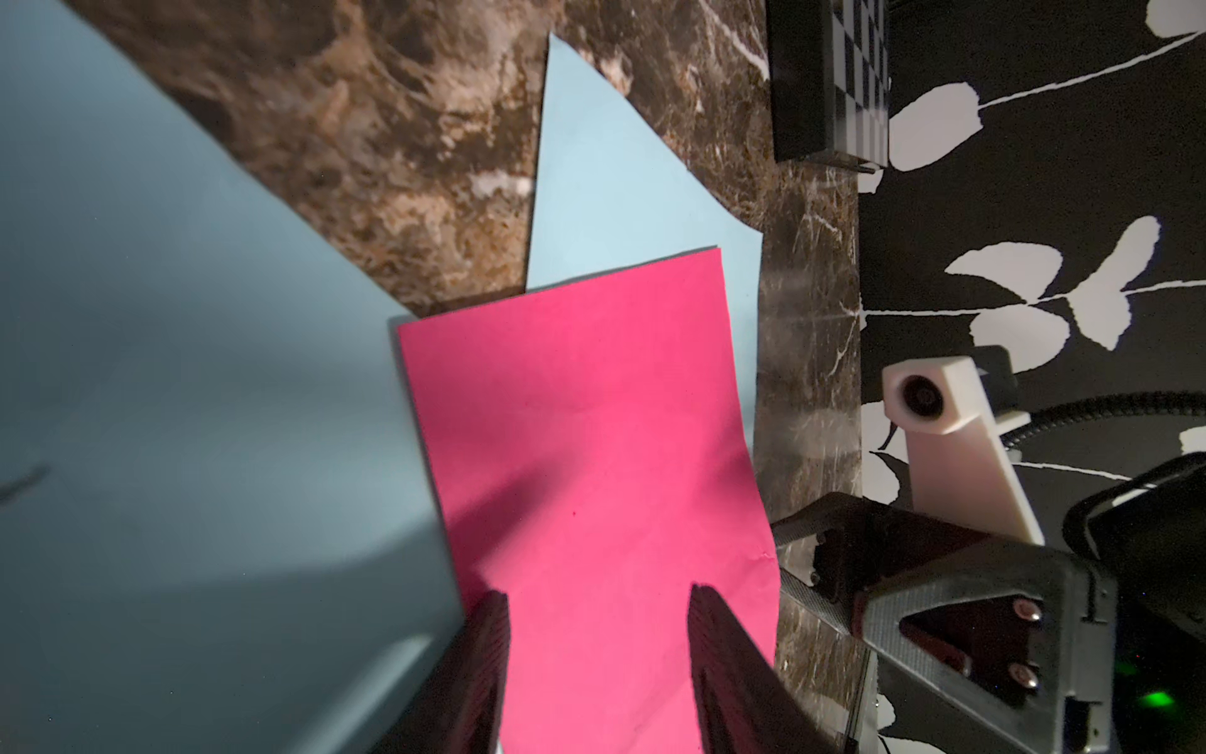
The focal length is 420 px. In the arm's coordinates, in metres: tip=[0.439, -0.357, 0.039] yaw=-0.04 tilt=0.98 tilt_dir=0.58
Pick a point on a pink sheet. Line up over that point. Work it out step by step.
Pink sheet: pixel (575, 386)
Where the gripper would land: (543, 583)
Offset right in the picture: about 0.012 m
Offset up in the picture: about 0.046 m
Picture right, in the arm's axes = (cos(yaw), sin(yaw)) = (cos(-0.04), sin(-0.04)) = (0.999, -0.040)
Picture up, in the arm's axes = (-sin(yaw), cos(yaw)) = (0.040, 0.999)
Move = offset right * picture right + offset up * picture up = 0.012 * (0.999, -0.040) + 0.046 * (0.040, 0.999) = (0.014, 0.045) m
Target = tip + move = (0.439, -0.357) + (0.014, 0.045) = (0.453, -0.312) m
Distance to move = sqrt(0.014^2 + 0.045^2) = 0.047 m
Lined up before the move (within 0.02 m)? 0.047 >= 0.02, so no
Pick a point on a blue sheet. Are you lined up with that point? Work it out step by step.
Blue sheet: pixel (625, 210)
Where the gripper would land: (543, 583)
Offset right in the picture: about 0.034 m
Offset up in the picture: about 0.097 m
Picture right, in the arm's axes = (cos(yaw), sin(yaw)) = (cos(-0.04), sin(-0.04)) = (0.999, -0.040)
Picture up, in the arm's axes = (-sin(yaw), cos(yaw)) = (0.040, 0.999)
Move = offset right * picture right + offset up * picture up = 0.034 * (0.999, -0.040) + 0.097 * (0.040, 0.999) = (0.038, 0.096) m
Target = tip + move = (0.439, -0.357) + (0.038, 0.096) = (0.477, -0.261) m
Distance to move = sqrt(0.038^2 + 0.096^2) = 0.103 m
Lined up (within 0.02 m)? 0.103 >= 0.02, so no
